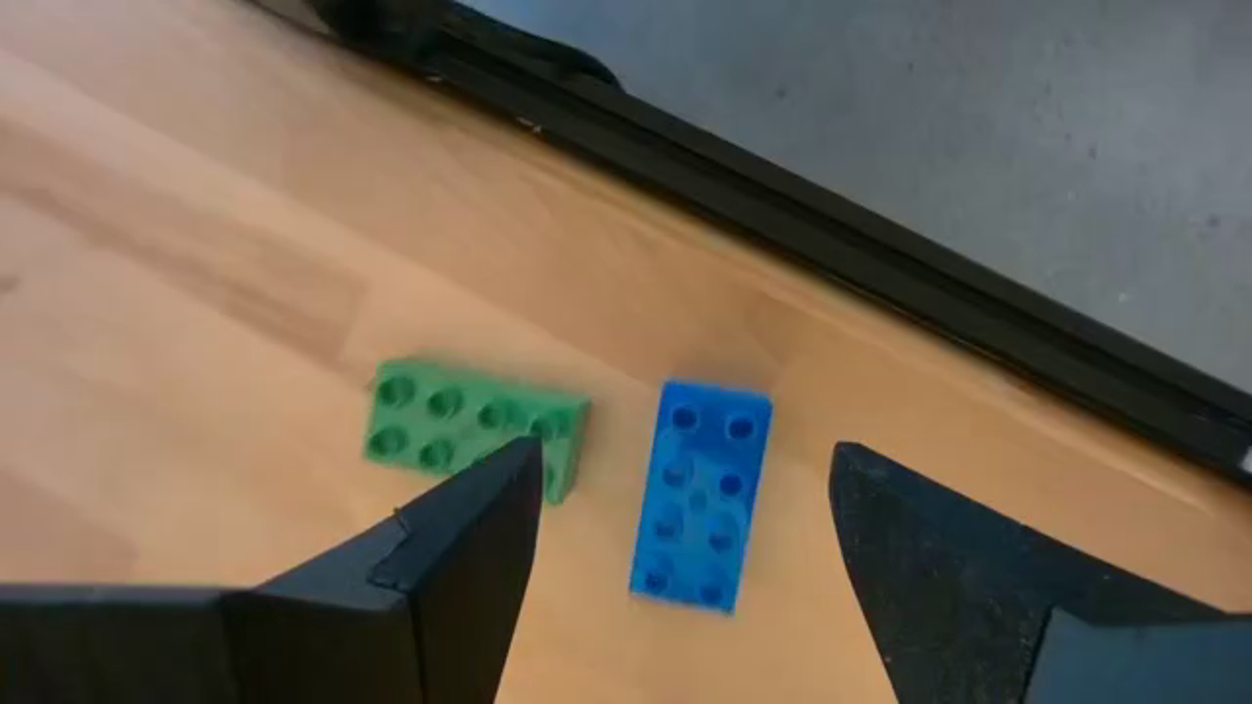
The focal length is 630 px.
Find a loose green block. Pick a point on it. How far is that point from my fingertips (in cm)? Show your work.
Where the fingertips would meet: at (690, 468), depth ≈ 11.0 cm
Loose green block: at (476, 423), depth ≈ 21.4 cm
Forward = object depth - fingertip depth = 21.4 - 11.0 = 10.4 cm
Right of the fingertips ≈ -6.3 cm
Down from the fingertips ≈ 0.3 cm
Straight-line distance = sqrt(forward^2 + right^2 + down^2) = sqrt(10.4^2 + (-6.3)^2 + 0.3^2) = 12.2 cm
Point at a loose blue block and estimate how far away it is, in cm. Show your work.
Position in the image: (699, 491)
Edge pixels: (682, 603), (719, 386)
Size in pixels = sqrt((719 - 682)^2 + (603 - 386)^2) = 220 px
Physical size ≈ 6.9 cm
Distance = focal length * physical size / size in pixels = 630 * 6.9 / 220 = 19.8 cm
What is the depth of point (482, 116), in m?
0.23
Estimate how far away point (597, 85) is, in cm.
22.3
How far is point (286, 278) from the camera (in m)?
0.24
